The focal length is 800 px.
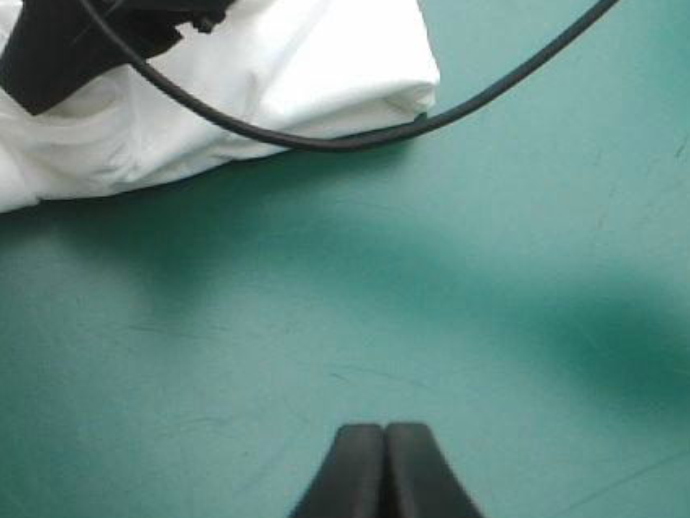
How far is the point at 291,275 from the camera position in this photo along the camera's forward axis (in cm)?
37.6

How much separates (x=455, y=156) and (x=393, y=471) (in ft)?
1.078

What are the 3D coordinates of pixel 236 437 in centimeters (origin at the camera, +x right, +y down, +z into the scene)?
(-4.6, 7.6, 34.4)

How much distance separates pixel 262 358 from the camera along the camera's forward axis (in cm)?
35.9

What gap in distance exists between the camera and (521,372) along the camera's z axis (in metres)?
0.370

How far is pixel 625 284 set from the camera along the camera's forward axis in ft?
1.293

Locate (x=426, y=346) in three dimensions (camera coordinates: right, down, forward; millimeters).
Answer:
(38, 41, 370)

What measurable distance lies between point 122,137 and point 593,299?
23.7cm

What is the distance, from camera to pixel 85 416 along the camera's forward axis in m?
0.340

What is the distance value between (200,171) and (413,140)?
109 mm

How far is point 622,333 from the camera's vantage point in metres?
0.383

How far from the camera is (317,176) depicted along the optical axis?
399 mm

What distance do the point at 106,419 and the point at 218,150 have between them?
0.134 metres

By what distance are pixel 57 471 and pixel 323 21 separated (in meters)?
0.257

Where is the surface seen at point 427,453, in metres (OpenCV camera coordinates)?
(0.011, 0.025, 0.103)

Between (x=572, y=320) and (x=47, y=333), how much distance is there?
9.40 inches

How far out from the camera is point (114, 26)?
11.06 inches

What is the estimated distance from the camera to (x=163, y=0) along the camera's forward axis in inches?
10.98
